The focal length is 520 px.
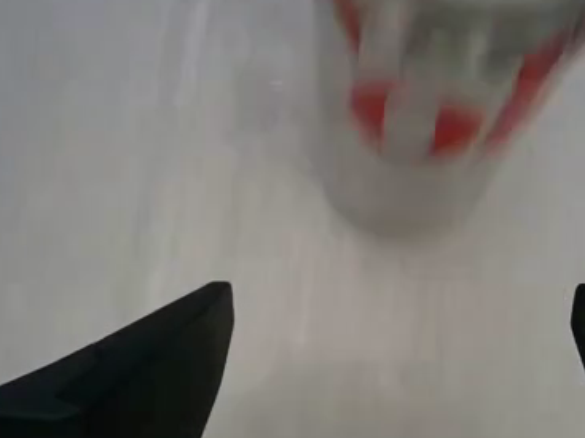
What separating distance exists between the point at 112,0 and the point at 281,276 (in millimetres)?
155

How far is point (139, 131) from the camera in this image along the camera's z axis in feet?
0.741

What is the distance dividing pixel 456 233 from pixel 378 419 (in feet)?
0.255

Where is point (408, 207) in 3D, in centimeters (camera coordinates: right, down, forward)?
(4.8, -0.4, 20.7)

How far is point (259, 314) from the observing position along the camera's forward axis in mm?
198

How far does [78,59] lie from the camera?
0.786ft

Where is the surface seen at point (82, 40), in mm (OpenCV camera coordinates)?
(-95, -81, 243)

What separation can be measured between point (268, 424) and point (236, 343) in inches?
1.23

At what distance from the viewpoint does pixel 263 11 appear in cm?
24.2

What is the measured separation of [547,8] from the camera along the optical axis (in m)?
0.102

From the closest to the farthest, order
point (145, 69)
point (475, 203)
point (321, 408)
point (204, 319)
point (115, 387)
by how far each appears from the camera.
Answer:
point (115, 387), point (204, 319), point (321, 408), point (475, 203), point (145, 69)

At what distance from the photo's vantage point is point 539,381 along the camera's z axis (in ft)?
0.601

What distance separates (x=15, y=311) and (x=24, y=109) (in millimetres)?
88

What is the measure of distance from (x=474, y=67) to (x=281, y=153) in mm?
117

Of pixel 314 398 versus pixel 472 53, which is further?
pixel 314 398

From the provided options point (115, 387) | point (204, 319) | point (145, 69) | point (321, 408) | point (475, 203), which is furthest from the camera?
point (145, 69)

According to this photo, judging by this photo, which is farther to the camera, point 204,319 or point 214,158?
point 214,158

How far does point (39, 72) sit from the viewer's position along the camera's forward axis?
238 millimetres

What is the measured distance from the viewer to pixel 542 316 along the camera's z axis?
190 mm

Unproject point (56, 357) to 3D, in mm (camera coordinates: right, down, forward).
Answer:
(-87, 51, 198)

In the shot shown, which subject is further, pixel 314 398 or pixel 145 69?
pixel 145 69

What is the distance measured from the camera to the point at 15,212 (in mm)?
217

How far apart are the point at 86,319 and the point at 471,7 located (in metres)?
0.171
